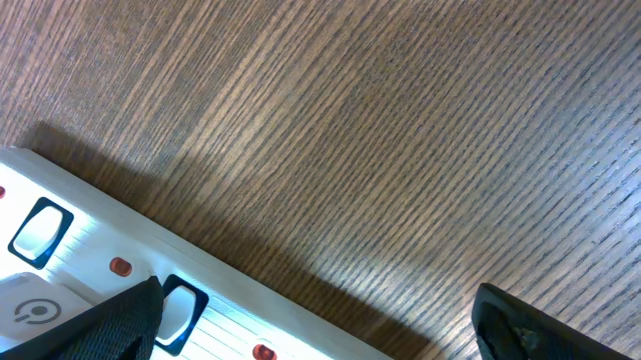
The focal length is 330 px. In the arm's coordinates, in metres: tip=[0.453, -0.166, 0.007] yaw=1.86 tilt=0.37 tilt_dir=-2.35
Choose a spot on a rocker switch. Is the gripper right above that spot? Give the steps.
Rocker switch: pixel (181, 310)
Spot straight below the gripper: (327, 272)
Error right in the image: about -0.043 m
Error up in the image: about -0.008 m
Image right, in the arm's axes = (cos(yaw), sin(yaw)) = (cos(1.86), sin(1.86)) = (-0.285, 0.958)
Image up, in the arm's axes = (-sin(yaw), cos(yaw)) = (-0.958, -0.285)
Move = error right * image right + error up * image up = -0.043 * (-0.285, 0.958) + (-0.008) * (-0.958, -0.285) = (0.020, -0.039) m
Target = tip + move = (0.453, -0.166) + (0.020, -0.039) = (0.473, -0.205) m
Length of the move = sqrt(0.020^2 + (-0.039)^2) = 0.044 m
Lined up (within 0.02 m)? 0.044 >= 0.02, so no
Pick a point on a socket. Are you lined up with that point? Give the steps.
Socket: pixel (111, 285)
Spot straight below the gripper: (327, 272)
Error right in the image: about -0.068 m
Error up in the image: about -0.002 m
Image right, in the arm's axes = (cos(yaw), sin(yaw)) = (cos(1.86), sin(1.86)) = (-0.285, 0.958)
Image up, in the arm's axes = (-sin(yaw), cos(yaw)) = (-0.958, -0.285)
Move = error right * image right + error up * image up = -0.068 * (-0.285, 0.958) + (-0.002) * (-0.958, -0.285) = (0.021, -0.065) m
Target = tip + move = (0.453, -0.166) + (0.021, -0.065) = (0.474, -0.231) m
Length of the move = sqrt(0.021^2 + (-0.065)^2) = 0.068 m
Lined up (within 0.02 m)? 0.068 >= 0.02, so no
